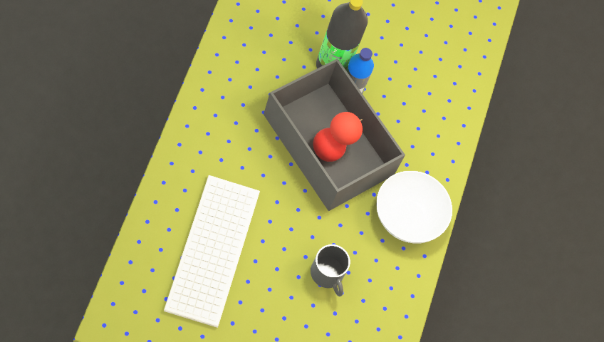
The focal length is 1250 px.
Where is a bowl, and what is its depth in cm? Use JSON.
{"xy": [414, 206], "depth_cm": 309.7}
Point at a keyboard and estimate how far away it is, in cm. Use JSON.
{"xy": [212, 251], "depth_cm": 295.5}
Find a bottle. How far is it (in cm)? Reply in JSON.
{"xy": [361, 68], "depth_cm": 306.9}
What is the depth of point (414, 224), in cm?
307.9
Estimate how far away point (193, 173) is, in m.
3.045
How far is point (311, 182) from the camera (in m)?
3.070
